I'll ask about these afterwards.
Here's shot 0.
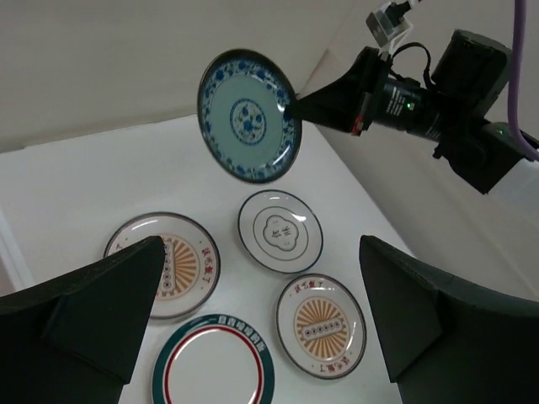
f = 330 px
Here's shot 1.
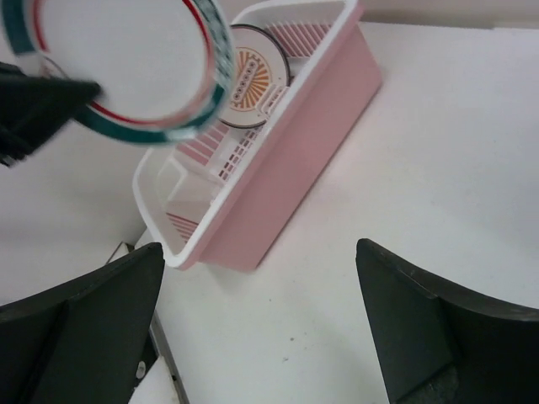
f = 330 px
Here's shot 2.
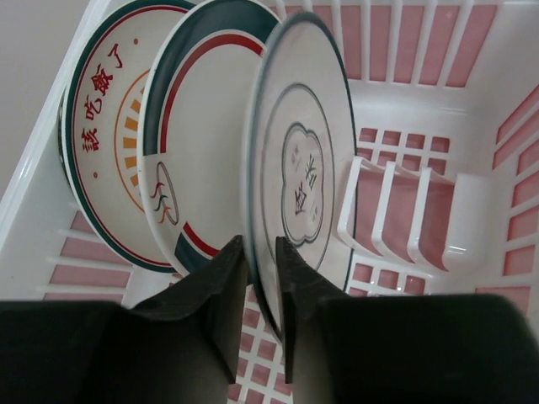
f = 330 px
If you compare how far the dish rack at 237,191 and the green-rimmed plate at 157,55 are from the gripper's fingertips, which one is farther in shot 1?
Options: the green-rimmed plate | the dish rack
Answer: the dish rack
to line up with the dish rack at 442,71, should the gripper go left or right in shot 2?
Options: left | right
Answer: right
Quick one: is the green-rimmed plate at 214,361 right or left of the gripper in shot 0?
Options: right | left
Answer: left
